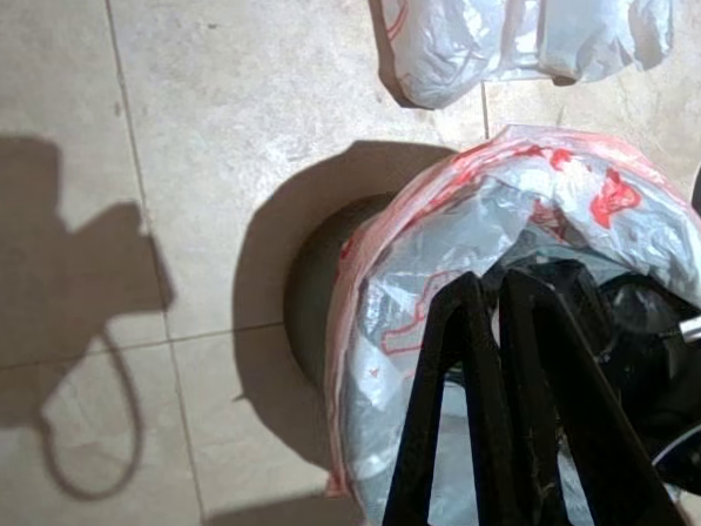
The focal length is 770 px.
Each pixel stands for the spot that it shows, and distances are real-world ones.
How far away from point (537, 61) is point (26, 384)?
1.705 ft

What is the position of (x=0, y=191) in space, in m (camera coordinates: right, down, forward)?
(-0.284, -0.056, 0.657)

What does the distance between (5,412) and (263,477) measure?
22.8 cm

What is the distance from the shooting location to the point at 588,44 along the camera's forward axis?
0.627m

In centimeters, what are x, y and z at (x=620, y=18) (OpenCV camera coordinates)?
(21.4, -19.4, 60.5)

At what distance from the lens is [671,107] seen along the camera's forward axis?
727 millimetres

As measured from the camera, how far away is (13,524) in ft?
2.245

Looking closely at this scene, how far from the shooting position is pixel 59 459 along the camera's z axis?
68.4cm

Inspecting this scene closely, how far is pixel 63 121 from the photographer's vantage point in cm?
66.1

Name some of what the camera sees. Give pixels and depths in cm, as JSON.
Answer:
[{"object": "bin", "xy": [311, 292], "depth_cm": 67.2}]

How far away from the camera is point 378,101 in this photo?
0.698 m

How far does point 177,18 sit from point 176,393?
0.320 metres

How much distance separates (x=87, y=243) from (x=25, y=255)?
50 mm

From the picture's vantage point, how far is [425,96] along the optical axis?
25.91 inches

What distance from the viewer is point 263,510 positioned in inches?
28.15
